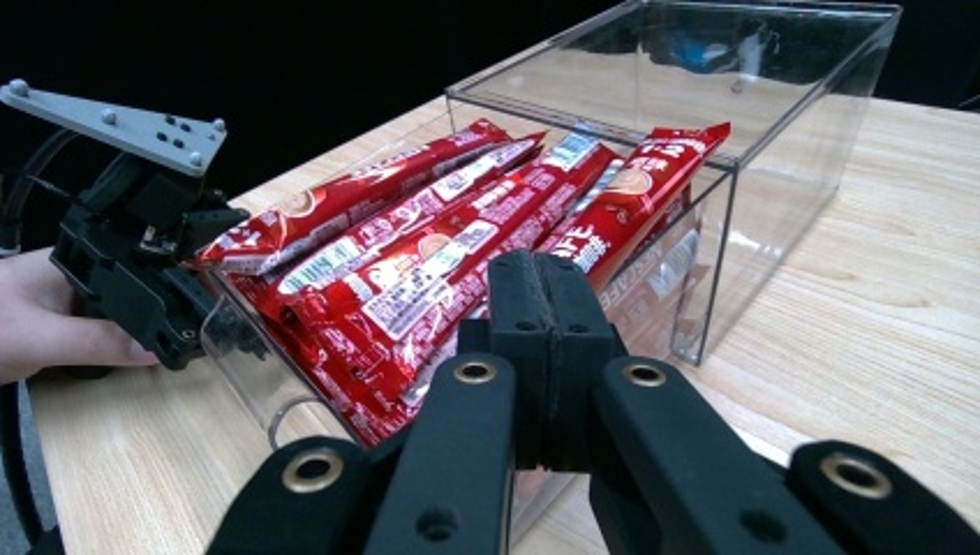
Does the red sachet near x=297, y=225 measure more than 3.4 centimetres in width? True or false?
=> false
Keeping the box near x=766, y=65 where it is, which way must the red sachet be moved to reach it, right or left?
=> right
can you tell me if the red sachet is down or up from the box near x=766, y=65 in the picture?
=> down
